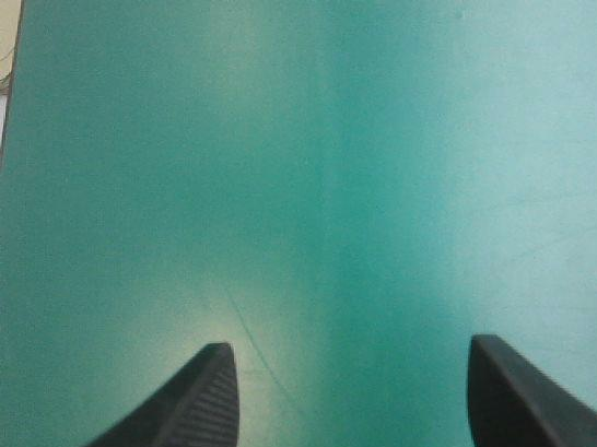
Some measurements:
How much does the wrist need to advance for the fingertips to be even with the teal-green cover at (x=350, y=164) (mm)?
176 mm
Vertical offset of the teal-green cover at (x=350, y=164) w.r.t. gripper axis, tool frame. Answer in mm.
up: 7 mm
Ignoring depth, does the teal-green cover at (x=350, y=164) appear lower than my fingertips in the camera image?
no
